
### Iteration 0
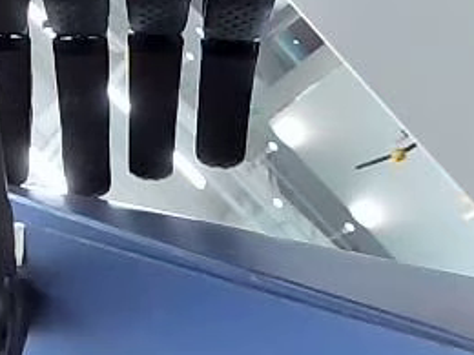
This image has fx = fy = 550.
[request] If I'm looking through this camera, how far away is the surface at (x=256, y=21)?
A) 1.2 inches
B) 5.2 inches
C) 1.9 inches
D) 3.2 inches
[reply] B

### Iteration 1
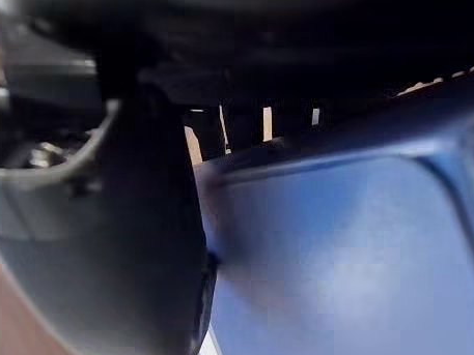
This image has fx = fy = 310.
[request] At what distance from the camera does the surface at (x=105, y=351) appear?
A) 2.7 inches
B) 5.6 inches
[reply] A
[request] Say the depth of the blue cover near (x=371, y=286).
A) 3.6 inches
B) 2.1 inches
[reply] B

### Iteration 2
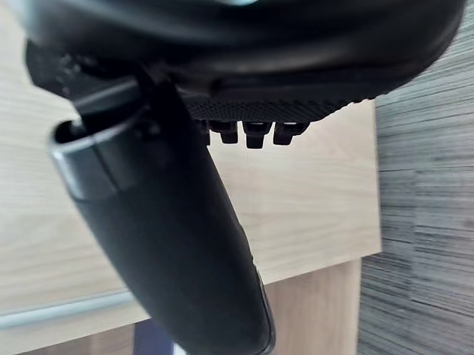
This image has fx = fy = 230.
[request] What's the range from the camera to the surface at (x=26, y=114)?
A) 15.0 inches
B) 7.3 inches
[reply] B
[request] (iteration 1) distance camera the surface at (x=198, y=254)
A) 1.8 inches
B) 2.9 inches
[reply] B
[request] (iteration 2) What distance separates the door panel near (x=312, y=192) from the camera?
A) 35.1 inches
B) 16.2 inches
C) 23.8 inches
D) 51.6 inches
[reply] B
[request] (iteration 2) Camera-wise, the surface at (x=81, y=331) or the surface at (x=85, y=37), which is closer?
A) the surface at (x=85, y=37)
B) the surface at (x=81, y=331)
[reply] A
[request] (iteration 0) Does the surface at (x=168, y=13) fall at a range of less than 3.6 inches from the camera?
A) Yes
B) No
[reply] B
